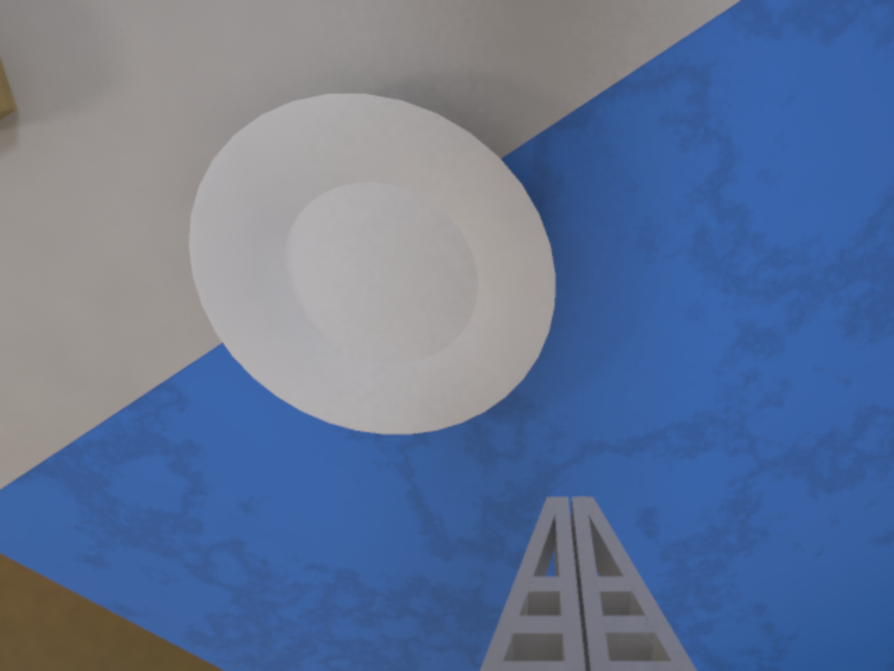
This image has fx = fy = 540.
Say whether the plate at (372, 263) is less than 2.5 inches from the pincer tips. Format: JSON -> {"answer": false}
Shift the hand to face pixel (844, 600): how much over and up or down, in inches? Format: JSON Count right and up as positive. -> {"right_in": 7.3, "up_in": -7.9}
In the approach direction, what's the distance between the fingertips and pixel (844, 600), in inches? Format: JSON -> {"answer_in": 4.9}
